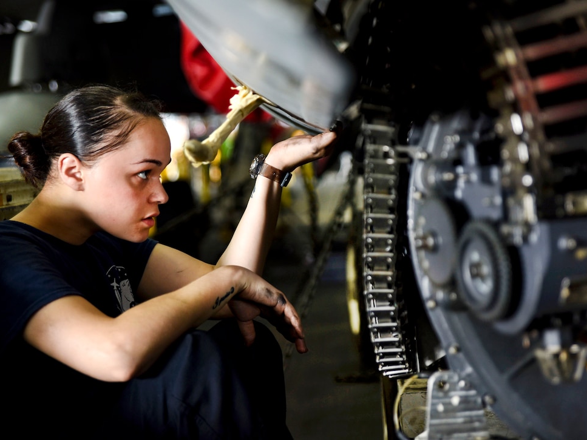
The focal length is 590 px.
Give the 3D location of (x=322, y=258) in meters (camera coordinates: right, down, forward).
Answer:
(0.07, 0.10, 1.50)

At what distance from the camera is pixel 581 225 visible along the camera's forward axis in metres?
0.55

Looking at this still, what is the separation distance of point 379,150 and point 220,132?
0.23 metres

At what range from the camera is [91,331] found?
26.7 inches

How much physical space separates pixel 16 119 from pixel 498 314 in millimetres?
1919

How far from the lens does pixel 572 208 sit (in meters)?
0.54

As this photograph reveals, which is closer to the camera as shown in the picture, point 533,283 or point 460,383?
point 533,283

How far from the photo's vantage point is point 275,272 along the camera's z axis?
139 inches

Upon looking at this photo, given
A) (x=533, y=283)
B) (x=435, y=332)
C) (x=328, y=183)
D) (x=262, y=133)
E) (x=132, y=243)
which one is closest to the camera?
(x=533, y=283)

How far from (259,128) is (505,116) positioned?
12.8 ft

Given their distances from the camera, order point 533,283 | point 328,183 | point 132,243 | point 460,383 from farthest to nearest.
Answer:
point 328,183, point 132,243, point 460,383, point 533,283

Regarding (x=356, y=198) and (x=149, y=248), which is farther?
(x=356, y=198)

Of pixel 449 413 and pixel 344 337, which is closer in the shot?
pixel 449 413

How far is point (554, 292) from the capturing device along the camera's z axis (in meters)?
0.54

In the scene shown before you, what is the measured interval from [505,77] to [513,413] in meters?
0.34

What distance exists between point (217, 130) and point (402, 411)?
2.01 feet

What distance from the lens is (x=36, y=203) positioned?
865mm

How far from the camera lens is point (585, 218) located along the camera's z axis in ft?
1.80

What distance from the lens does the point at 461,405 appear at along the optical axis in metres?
0.67

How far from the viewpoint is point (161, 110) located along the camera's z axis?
100cm

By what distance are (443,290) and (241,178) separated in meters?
3.95

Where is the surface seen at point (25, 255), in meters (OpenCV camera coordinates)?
(-0.34, 0.04, 0.73)

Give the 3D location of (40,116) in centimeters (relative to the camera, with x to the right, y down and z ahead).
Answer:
(-88, -36, 204)
